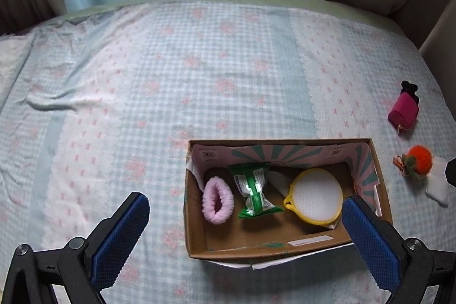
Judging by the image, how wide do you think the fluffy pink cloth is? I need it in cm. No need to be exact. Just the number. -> 5
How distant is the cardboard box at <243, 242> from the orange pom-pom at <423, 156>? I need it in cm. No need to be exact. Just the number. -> 43
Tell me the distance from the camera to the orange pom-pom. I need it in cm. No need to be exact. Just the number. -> 40
